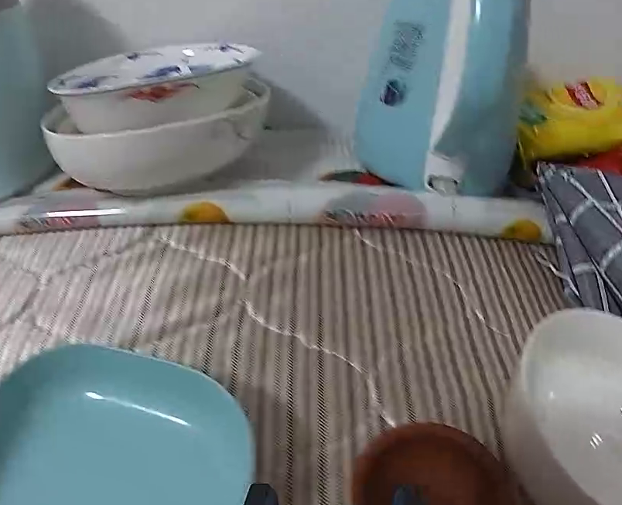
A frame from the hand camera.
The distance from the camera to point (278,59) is 475 mm.
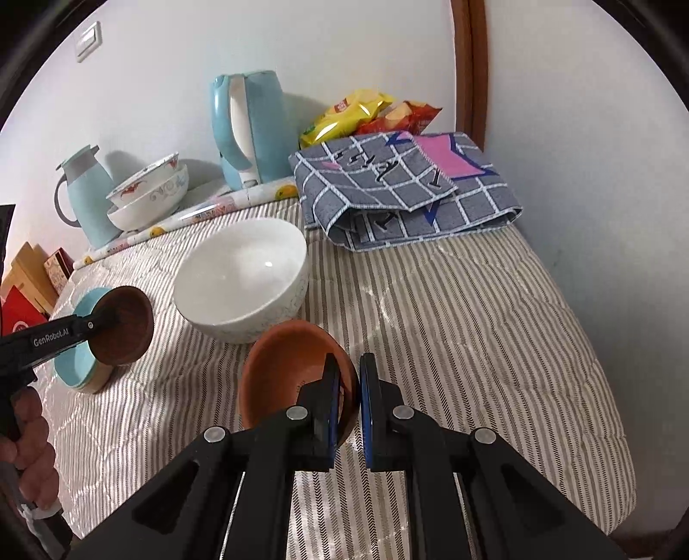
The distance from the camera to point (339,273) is 263 mm.
